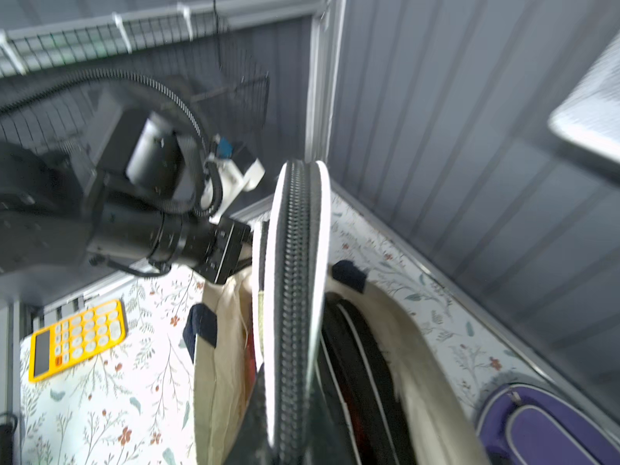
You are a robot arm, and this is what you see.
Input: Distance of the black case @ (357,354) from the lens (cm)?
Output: 29.0 cm
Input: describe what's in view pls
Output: A zippered pouch is held up close to the camera above an open beige bag on a floral-patterned surface, with a black robot arm, a yellow calculator and a purple case around it.
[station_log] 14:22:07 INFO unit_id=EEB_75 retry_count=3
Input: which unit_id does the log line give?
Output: The unit_id is EEB_75.
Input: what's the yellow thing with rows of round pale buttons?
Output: a calculator
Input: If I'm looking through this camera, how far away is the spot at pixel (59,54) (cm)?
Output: 31.3 cm
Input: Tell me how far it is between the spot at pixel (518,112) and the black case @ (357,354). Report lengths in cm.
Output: 36.4 cm
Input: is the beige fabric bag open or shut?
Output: It's open, with items inside it.
